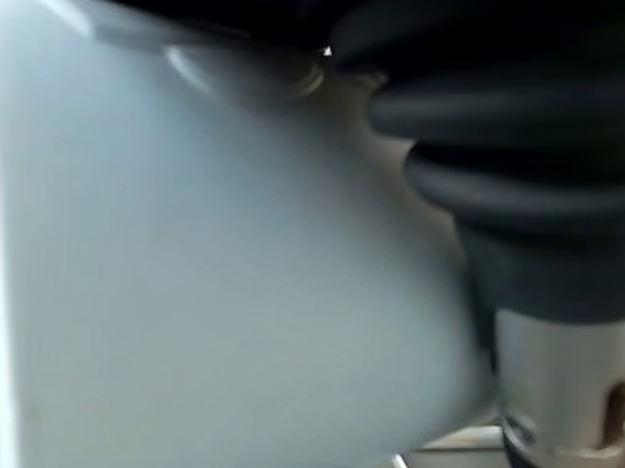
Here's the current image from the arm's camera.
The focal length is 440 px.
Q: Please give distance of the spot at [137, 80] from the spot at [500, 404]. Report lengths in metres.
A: I get 0.078 metres.
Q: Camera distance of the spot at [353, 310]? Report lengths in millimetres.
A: Looks like 67 millimetres.
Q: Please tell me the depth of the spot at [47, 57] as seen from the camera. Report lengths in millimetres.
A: I'd estimate 58 millimetres.
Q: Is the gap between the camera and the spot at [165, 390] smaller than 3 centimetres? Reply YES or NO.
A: NO
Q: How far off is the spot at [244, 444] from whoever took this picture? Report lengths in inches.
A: It's about 2.4 inches away.
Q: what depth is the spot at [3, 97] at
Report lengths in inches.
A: About 2.1 inches from the camera.
